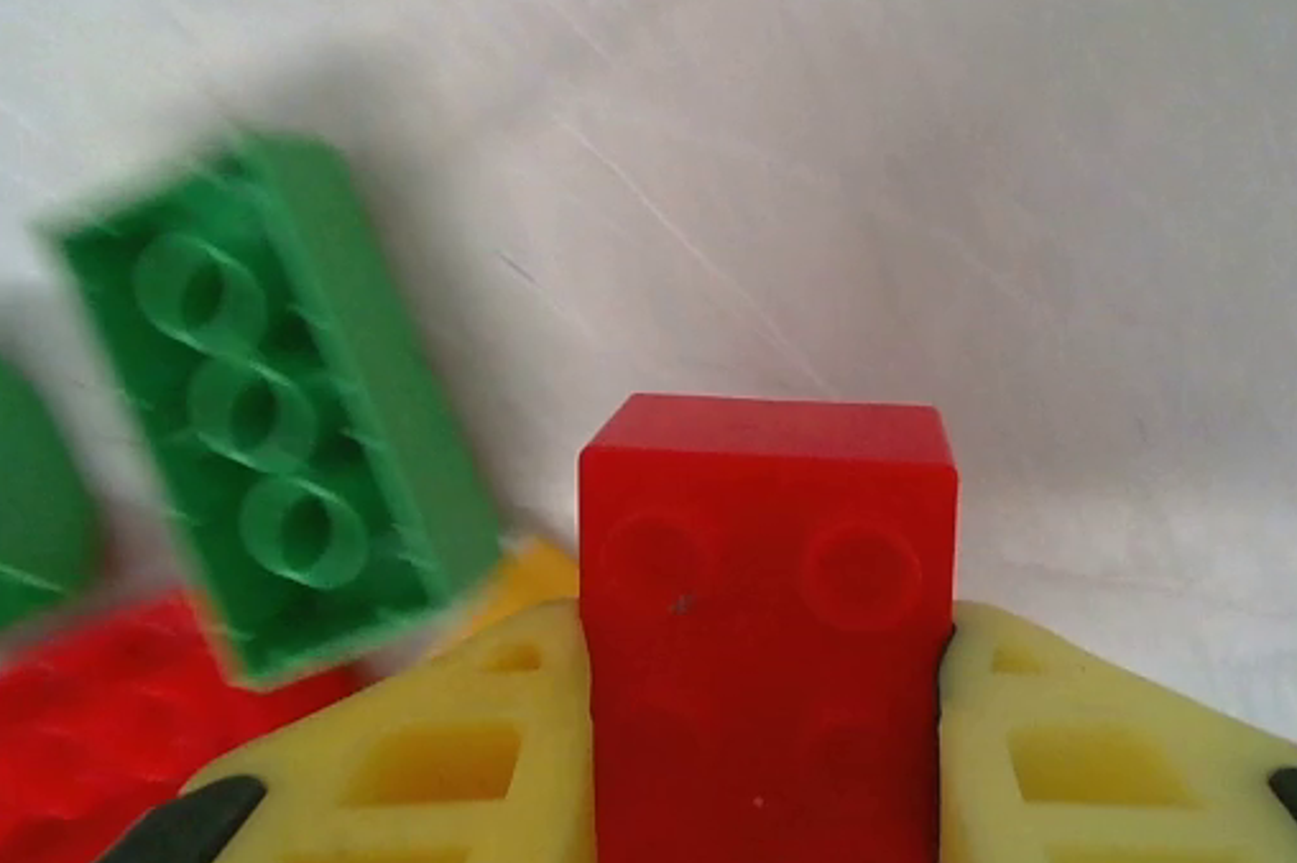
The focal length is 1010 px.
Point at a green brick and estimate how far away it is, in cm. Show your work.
Location: (335, 519)
Endpoints: (187, 177), (386, 636)
Apparent size = √((386 − 187)² + (636 − 177)²) = 500 px
True size ≈ 6.1 cm
Depth = focal length × true size ÷ apparent size = 1010 × 6.1 ÷ 500 = 12.3 cm
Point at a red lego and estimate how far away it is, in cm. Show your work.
Location: (767, 542)
Endpoints: (588, 648), (943, 648)
Apparent size = 943 − 588 = 355 px
True size ≈ 2.9 cm
Depth = focal length × true size ÷ apparent size = 1010 × 2.9 ÷ 355 = 8.3 cm
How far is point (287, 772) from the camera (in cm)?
6.4
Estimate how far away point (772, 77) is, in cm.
13.2
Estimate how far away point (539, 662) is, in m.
0.080
